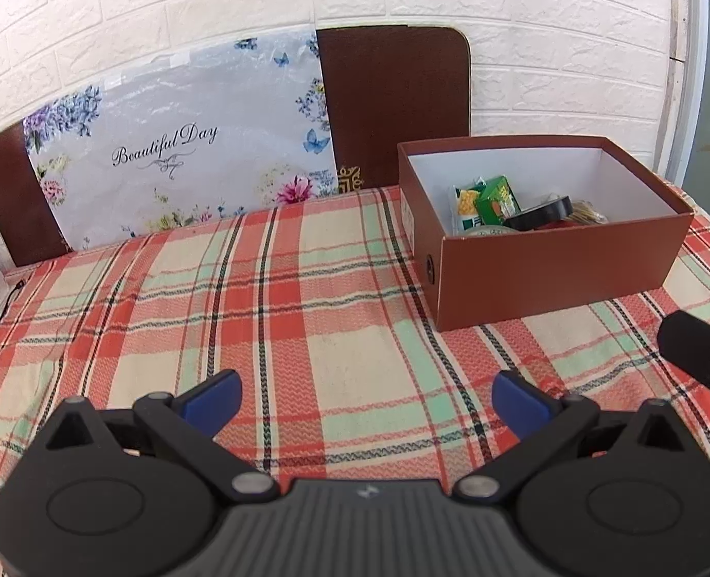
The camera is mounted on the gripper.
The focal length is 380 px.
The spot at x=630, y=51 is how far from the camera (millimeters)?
437 millimeters

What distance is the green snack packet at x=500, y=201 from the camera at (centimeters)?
37.8 centimeters

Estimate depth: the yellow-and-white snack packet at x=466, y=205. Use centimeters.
37.8 centimeters

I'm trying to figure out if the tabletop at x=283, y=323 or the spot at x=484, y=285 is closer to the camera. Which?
The spot at x=484, y=285

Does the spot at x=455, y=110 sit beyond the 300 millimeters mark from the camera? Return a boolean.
True

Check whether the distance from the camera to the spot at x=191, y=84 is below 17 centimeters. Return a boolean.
False

